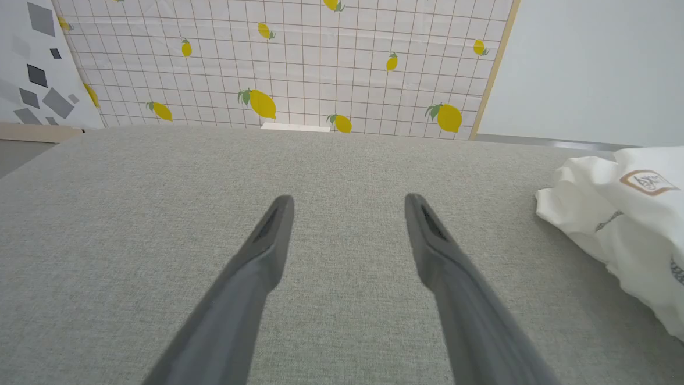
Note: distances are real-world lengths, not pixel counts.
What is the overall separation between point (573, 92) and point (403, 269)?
3.833 ft

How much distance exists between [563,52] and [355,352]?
46.18 inches

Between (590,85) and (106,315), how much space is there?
1364mm

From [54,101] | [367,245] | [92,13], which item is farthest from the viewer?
[54,101]

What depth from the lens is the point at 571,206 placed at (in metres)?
0.233

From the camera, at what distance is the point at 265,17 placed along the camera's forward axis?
29.05 inches

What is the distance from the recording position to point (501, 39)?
2.444 feet

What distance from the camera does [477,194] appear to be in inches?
11.39

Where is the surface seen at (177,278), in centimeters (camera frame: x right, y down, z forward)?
(-11.5, 6.0, 19.6)

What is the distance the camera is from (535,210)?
10.72 inches

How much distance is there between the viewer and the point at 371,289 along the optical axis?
0.197m

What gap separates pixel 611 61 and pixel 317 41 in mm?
985

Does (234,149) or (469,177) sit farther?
(234,149)

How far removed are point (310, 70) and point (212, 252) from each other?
726 mm

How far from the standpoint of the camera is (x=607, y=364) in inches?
6.52

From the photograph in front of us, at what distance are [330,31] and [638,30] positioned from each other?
0.992 m

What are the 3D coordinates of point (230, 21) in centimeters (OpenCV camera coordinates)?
(-30.4, -46.4, 74.4)

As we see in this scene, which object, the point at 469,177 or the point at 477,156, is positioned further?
the point at 477,156

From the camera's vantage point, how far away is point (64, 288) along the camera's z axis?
0.186 m

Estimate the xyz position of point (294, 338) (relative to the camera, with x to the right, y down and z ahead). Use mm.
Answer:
(-28, 87, 170)

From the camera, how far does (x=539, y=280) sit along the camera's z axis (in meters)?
0.209

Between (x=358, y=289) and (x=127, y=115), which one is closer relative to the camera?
(x=358, y=289)

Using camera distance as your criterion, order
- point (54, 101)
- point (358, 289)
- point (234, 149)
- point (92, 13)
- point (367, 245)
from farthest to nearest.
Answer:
point (54, 101) > point (92, 13) > point (234, 149) > point (367, 245) > point (358, 289)
